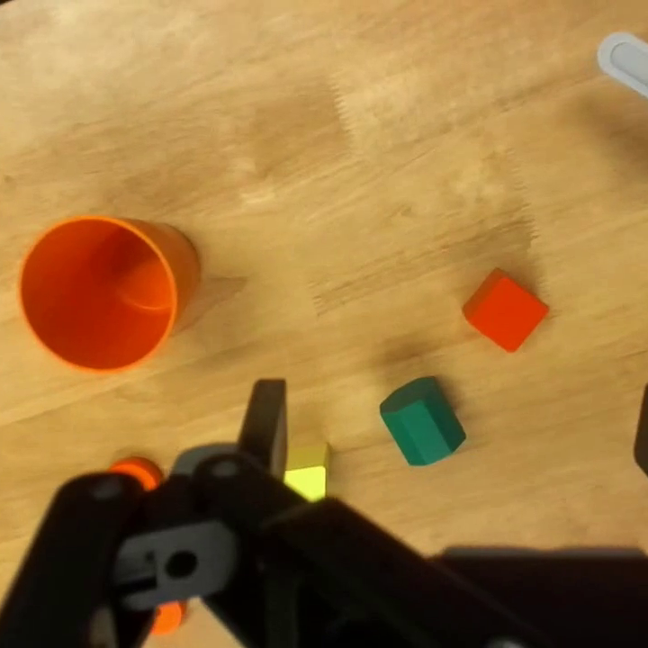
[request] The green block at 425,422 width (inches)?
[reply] 1.5
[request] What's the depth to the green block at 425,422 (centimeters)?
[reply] 36.8
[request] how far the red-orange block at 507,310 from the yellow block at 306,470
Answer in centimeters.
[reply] 14.6
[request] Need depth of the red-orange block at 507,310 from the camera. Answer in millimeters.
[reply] 359
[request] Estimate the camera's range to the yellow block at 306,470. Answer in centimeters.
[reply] 38.2
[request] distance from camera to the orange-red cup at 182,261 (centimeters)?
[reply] 34.1
